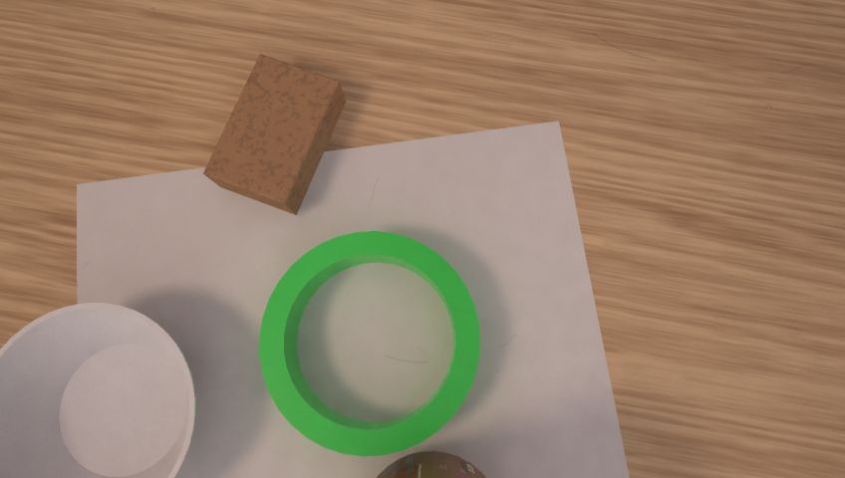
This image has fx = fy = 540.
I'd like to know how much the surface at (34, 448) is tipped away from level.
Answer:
62 degrees
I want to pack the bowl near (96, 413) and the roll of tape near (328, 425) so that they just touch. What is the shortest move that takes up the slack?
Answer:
2.7 cm
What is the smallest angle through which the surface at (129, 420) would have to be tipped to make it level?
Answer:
0 degrees
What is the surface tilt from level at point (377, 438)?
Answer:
0 degrees
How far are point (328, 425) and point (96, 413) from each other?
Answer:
11.2 cm
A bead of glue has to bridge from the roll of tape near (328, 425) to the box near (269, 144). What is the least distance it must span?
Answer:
2.6 cm
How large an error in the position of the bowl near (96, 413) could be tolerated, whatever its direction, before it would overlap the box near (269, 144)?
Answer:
6.9 cm
